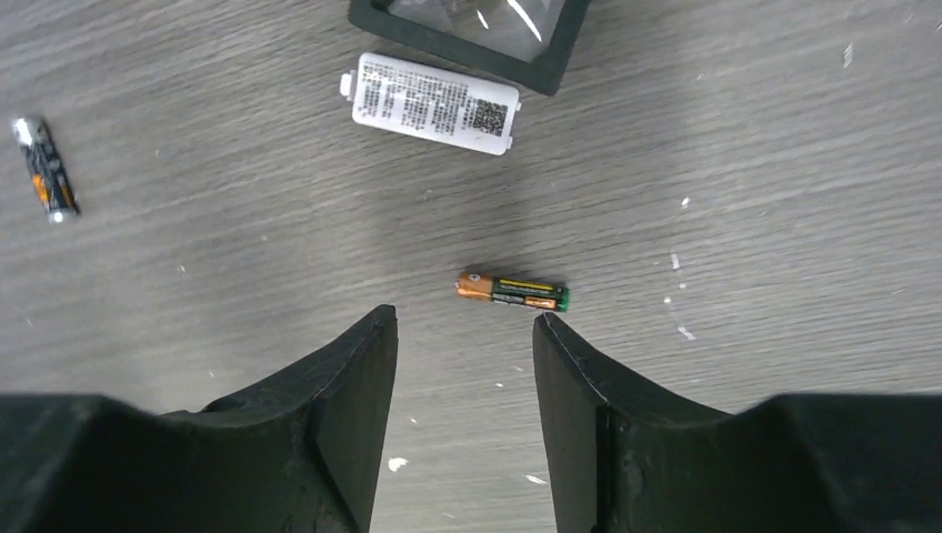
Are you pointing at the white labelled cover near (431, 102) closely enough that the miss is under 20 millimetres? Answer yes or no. No.
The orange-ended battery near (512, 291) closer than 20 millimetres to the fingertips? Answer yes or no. No.
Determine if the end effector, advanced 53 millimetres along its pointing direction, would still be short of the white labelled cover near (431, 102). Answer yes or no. Yes.
